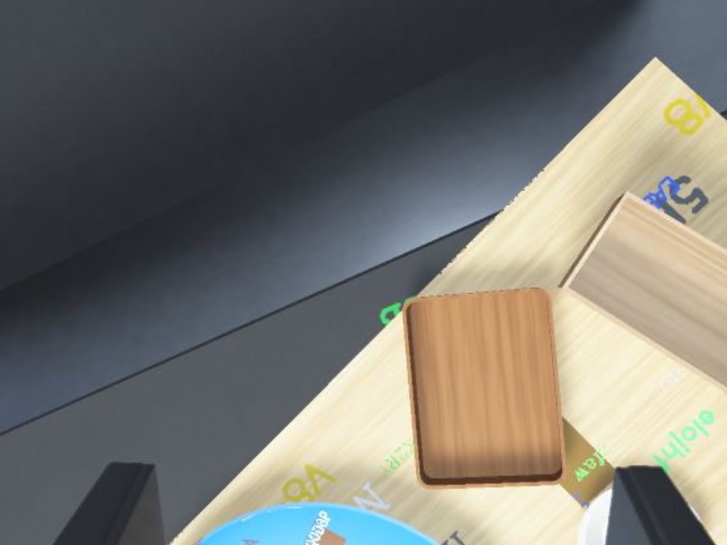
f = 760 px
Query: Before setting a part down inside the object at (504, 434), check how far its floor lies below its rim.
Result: About 14 millimeters.
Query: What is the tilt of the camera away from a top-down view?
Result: About 12°.
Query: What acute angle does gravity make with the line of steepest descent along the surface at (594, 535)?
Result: About 44°.
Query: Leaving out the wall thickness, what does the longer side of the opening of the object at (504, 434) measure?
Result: About 92 millimeters.
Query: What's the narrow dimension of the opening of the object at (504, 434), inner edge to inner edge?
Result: About 69 millimeters.
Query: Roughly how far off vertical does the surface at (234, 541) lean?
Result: About 58°.
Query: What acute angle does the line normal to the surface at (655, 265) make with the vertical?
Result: About 0°.
